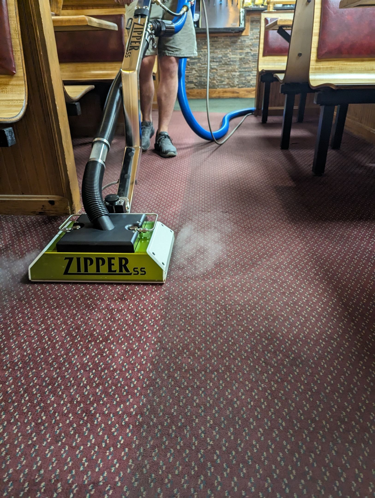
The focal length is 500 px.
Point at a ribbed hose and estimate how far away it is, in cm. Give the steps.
Position in the image: (98, 164)
Edges: (94, 225), (119, 72)
Span in pixels = √((119 − 94)² + (225 − 72)²) = 155 px
True span ≈ 58.3 cm
Distance from the camera = focal length × true span / span in pixels = 500 × 58.3 / 155 = 188.1 cm
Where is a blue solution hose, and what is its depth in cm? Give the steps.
Position in the image: (191, 115)
Edges: (178, 63), (226, 133)
Span in pixels = √((226 − 178)² + (133 − 63)²) = 85 px
True span ≈ 52.8 cm
Distance from the camera = focal length × true span / span in pixels = 500 × 52.8 / 85 = 310.6 cm
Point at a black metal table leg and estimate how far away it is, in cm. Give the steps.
Position in the image: (322, 139)
Edges: (317, 176), (328, 105)
Span in pixels = √((328 − 317)² + (176 − 105)²) = 72 px
True span ≈ 35.8 cm
Distance from the camera = focal length × true span / span in pixels = 500 × 35.8 / 72 = 248.6 cm
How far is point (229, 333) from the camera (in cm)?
167.3
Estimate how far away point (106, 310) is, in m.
1.758
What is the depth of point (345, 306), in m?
1.749
